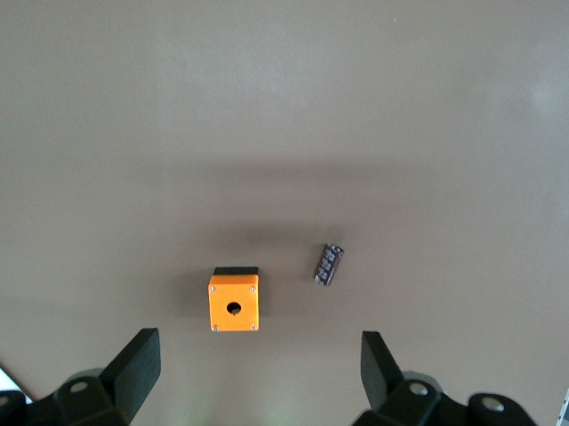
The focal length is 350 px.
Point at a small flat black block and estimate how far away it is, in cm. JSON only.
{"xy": [329, 264], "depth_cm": 54.1}
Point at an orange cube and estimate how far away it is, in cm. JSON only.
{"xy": [233, 303], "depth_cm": 52.5}
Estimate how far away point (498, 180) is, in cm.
54.1
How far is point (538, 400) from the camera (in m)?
0.674
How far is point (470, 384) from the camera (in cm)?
65.4
